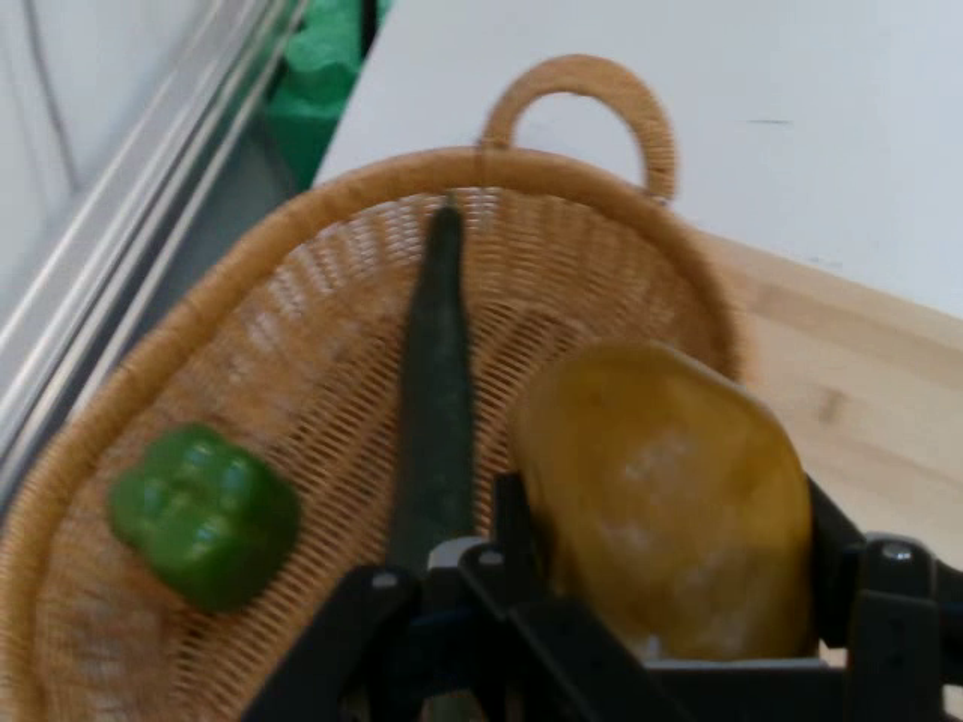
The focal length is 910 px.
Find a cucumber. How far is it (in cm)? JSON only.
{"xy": [432, 510], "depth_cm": 36.1}
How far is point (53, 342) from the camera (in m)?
0.606
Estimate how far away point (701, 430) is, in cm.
16.1
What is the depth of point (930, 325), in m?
0.467
